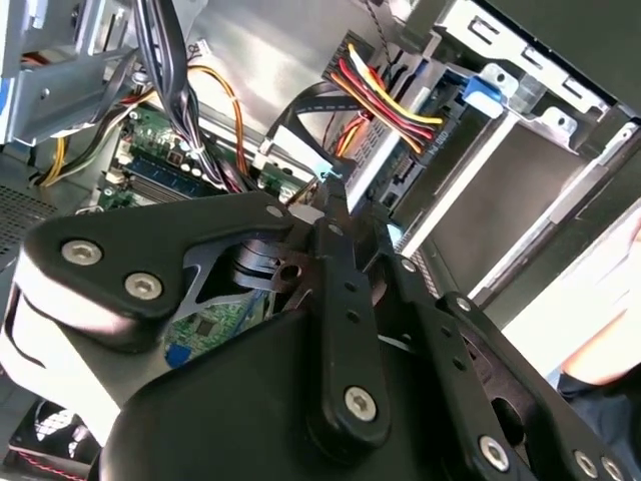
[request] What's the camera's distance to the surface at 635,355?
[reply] 18.7 inches.
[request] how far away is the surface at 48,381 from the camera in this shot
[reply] 2.9 inches.
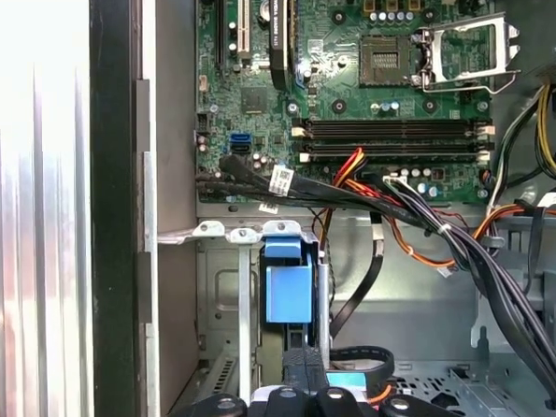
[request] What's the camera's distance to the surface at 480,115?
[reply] 12.0 inches.
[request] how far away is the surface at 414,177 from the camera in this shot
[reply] 11.9 inches.
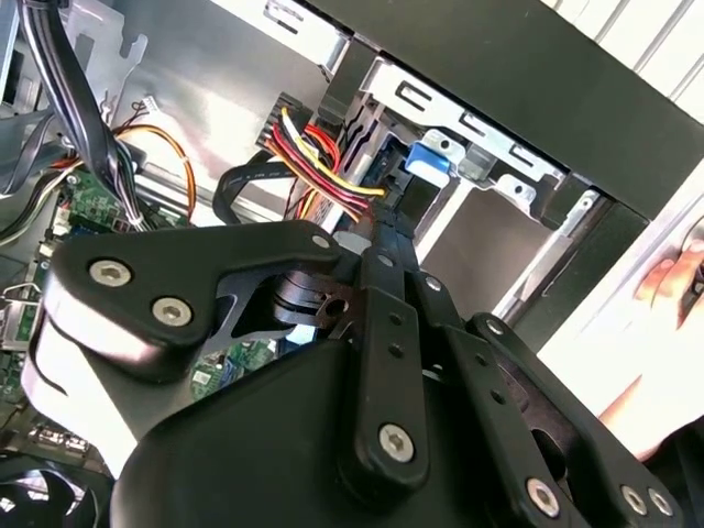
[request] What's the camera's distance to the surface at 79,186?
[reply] 11.7 inches.
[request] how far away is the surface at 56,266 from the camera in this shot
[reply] 2.7 inches.
